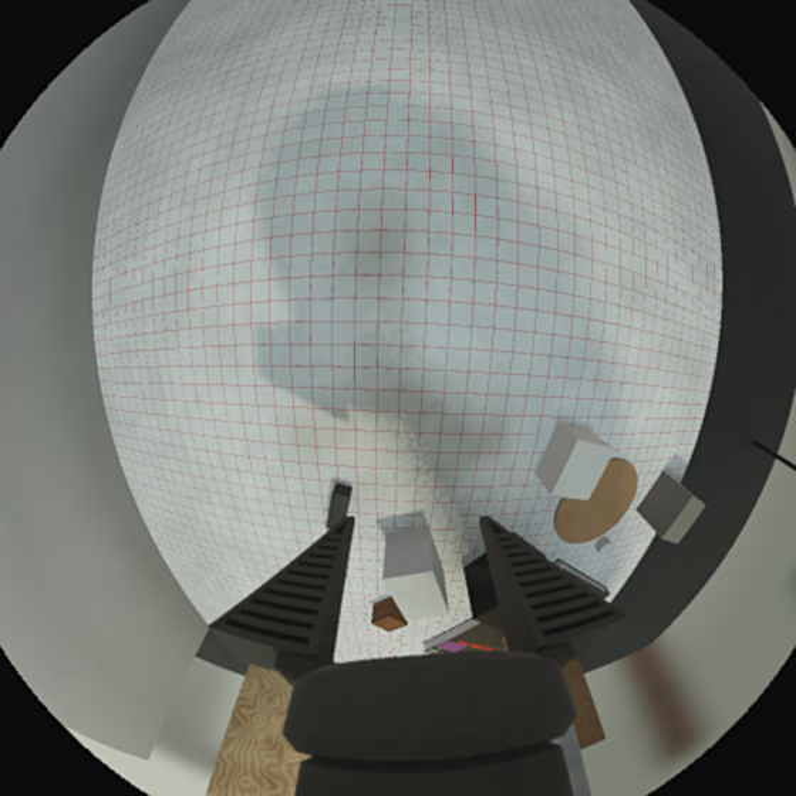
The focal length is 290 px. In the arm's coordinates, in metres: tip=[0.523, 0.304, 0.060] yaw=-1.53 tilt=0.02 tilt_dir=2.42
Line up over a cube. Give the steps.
Cube: at (387, 616)
Spot straight below the gripper: (414, 458)
Offset right in the image ≈ -0.019 m
Offset up in the image ≈ -0.170 m
Image right, in the arm's axes = (cos(yaw), sin(yaw)) = (cos(-1.53), sin(-1.53)) = (0.041, -0.999)
Image up, in the arm's axes = (-sin(yaw), cos(yaw)) = (0.999, 0.041)
Move = offset right · image right + offset up · image up = -0.019 · (0.041, -0.999) + (-0.170) · (0.999, 0.041) = (-0.171, 0.012) m
Goal = tip + move = (0.523, 0.304) + (-0.171, 0.012) = (0.352, 0.316) m
Distance to move = √((-0.171)² + 0.012²) = 0.171 m
Lined up before the move (within 0.02 m)? 0.171 ≥ 0.02, so no
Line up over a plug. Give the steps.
Plug: at (339, 503)
Spot straight below the gripper: (414, 458)
Offset right in the image ≈ -0.053 m
Offset up in the image ≈ -0.032 m
Image right, in the arm's axes = (cos(yaw), sin(yaw)) = (cos(-1.53), sin(-1.53)) = (0.041, -0.999)
Image up, in the arm's axes = (-sin(yaw), cos(yaw)) = (0.999, 0.041)
Move = offset right · image right + offset up · image up = -0.053 · (0.041, -0.999) + (-0.032) · (0.999, 0.041) = (-0.034, 0.052) m
Goal = tip + move = (0.523, 0.304) + (-0.034, 0.052) = (0.489, 0.356) m
Distance to move = √((-0.034)² + 0.052²) = 0.062 m
Lined up before the move (within 0.02 m)? 0.062 ≥ 0.02, so no
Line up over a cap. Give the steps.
Cap: at (603, 546)
Spot straight below the gripper: (414, 458)
Offset right in the image ≈ 0.199 m
Offset up in the image ≈ -0.106 m
Image right, in the arm's axes = (cos(yaw), sin(yaw)) = (cos(-1.53), sin(-1.53)) = (0.041, -0.999)
Image up, in the arm's axes = (-sin(yaw), cos(yaw)) = (0.999, 0.041)
Move = offset right · image right + offset up · image up = 0.199 · (0.041, -0.999) + (-0.106) · (0.999, 0.041) = (-0.098, -0.203) m
Goal = tip + move = (0.523, 0.304) + (-0.098, -0.203) = (0.425, 0.101) m
Distance to move = √((-0.098)² + (-0.203)²) = 0.225 m
Lined up before the move (within 0.02 m)? 0.225 ≥ 0.02, so no
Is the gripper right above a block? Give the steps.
Block: at (415, 573)
Spot straight below the gripper: (414, 458)
Offset right in the image ≈ 0.002 m
Offset up in the image ≈ -0.066 m
Image right, in the arm's axes = (cos(yaw), sin(yaw)) = (cos(-1.53), sin(-1.53)) = (0.041, -0.999)
Image up, in the arm's axes = (-sin(yaw), cos(yaw)) = (0.999, 0.041)
Move = offset right · image right + offset up · image up = 0.002 · (0.041, -0.999) + (-0.066) · (0.999, 0.041) = (-0.066, -0.005) m
Goal = tip + move = (0.523, 0.304) + (-0.066, -0.005) = (0.457, 0.299) m
Distance to move = √((-0.066)² + (-0.005)²) = 0.066 m
Lined up (within 0.02 m)? 0.066 ≥ 0.02, so no
